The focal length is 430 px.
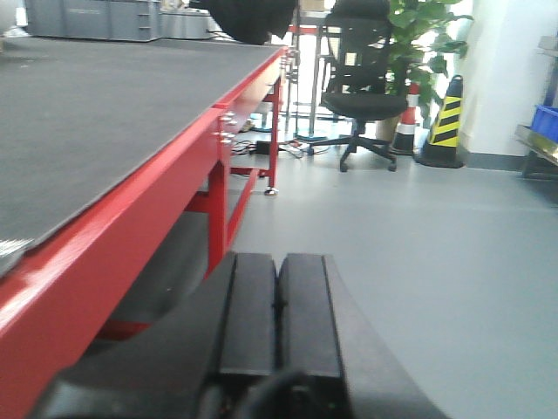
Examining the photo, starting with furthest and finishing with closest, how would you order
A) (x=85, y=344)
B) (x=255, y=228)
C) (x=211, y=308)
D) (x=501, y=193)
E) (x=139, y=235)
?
(x=501, y=193)
(x=255, y=228)
(x=139, y=235)
(x=85, y=344)
(x=211, y=308)

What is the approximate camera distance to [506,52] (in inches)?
110.40

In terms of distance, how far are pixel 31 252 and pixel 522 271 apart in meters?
2.01

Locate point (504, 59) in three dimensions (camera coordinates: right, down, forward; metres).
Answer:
(1.534, -0.838, 2.821)

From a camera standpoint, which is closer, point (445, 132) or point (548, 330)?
point (548, 330)

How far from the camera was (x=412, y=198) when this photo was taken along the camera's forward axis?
100.33 inches

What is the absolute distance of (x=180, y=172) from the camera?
2.109 ft

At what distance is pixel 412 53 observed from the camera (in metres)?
3.17

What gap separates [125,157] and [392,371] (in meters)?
0.51

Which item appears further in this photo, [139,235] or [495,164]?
[495,164]

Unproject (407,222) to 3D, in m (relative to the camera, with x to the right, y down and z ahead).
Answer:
(0.727, 0.175, 2.255)

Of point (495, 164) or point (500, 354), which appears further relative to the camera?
point (495, 164)

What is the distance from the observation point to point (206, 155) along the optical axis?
0.84 metres

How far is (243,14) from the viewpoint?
97.91 inches

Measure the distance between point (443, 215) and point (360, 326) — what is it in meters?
2.45

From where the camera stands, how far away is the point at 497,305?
1.63 m

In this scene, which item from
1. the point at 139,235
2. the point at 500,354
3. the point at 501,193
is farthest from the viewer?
the point at 501,193

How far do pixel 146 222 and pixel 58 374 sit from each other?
1.465 feet

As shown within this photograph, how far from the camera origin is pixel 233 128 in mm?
954

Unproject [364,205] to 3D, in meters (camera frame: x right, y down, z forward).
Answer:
(0.543, 0.095, 2.428)

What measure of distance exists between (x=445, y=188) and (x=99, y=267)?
8.733ft

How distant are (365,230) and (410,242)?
0.21 m

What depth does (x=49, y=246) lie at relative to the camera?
1.105ft
